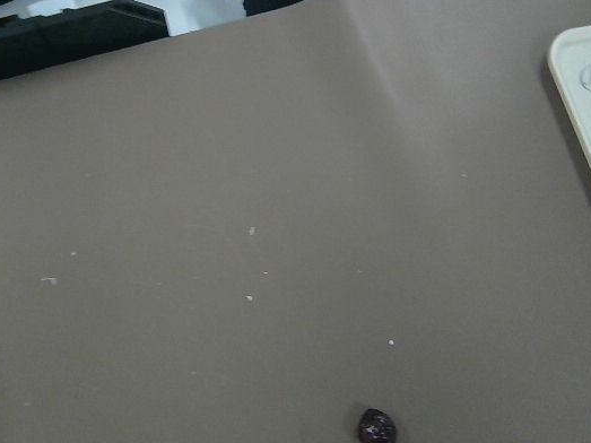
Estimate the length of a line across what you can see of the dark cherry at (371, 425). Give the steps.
Real size ≈ 2.8 cm
Endpoints: (357, 425), (394, 425)
Size in pixels = 394 - 357 = 37 px
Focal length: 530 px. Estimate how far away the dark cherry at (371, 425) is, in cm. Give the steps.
Distance = focal length × real size / size in pixels = 530 × 2.8 / 37 = 40.1 cm
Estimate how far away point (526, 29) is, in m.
0.512
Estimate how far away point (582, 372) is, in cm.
41.8
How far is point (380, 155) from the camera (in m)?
0.470
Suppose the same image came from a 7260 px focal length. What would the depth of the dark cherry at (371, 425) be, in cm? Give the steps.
Distance = focal length × real size / size in pixels = 7260 × 2.8 / 37 = 549.4 cm
